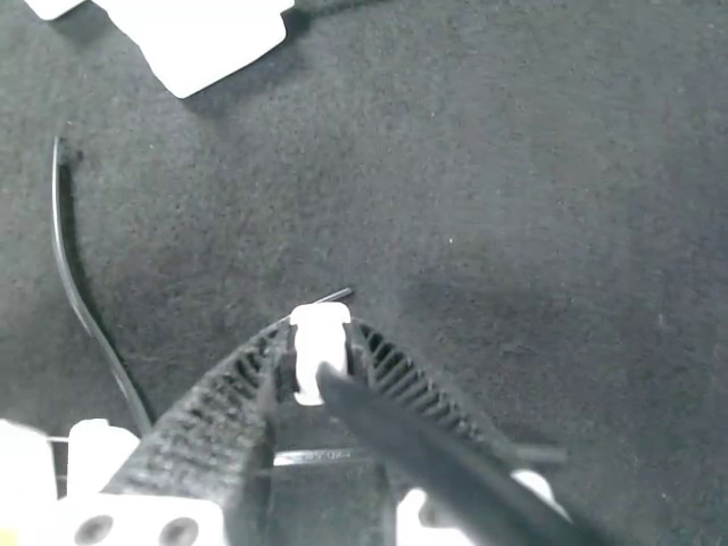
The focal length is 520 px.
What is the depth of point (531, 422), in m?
0.173
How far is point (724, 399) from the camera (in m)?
0.170
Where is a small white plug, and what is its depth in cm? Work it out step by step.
Location: (320, 347)
Edges: (296, 353), (346, 353)
Span in the image = 346 − 296 = 50 px
True span ≈ 1.2 cm
Distance = focal length × true span ÷ span in the image = 520 × 1.2 ÷ 50 = 12.5 cm
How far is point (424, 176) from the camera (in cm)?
18.7
